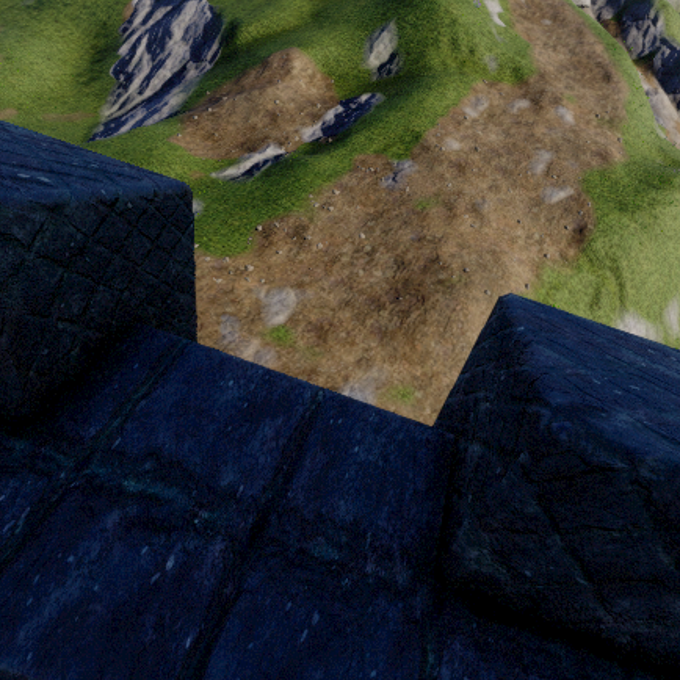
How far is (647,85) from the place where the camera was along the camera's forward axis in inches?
1449

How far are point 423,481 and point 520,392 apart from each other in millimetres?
806

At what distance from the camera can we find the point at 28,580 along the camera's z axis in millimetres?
1731

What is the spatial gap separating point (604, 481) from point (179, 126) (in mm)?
32214

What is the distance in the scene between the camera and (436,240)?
21.4 m

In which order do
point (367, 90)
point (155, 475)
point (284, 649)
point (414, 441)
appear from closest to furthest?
point (284, 649), point (155, 475), point (414, 441), point (367, 90)

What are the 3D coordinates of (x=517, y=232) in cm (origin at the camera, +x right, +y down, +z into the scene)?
(849, -514, 2282)

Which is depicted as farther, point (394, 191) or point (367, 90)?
point (367, 90)

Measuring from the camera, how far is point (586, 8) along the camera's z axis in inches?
1611

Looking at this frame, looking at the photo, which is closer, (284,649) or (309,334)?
(284,649)

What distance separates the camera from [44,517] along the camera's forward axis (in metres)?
1.86

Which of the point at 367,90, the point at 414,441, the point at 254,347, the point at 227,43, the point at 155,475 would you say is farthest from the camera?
the point at 227,43

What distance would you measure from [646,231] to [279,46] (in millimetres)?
25401

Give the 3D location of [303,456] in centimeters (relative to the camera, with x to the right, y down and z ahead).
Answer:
(-14, 48, 216)

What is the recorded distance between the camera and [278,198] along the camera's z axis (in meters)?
23.4

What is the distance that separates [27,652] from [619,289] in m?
26.0

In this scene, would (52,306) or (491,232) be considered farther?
(491,232)

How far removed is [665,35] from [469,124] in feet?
87.7

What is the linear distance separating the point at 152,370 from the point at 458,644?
5.35 feet

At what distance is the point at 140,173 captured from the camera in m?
2.43

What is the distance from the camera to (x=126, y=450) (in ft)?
6.79

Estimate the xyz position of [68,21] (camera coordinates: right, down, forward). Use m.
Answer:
(-22.69, -26.91, 41.73)

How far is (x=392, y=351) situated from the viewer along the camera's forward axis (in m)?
18.9
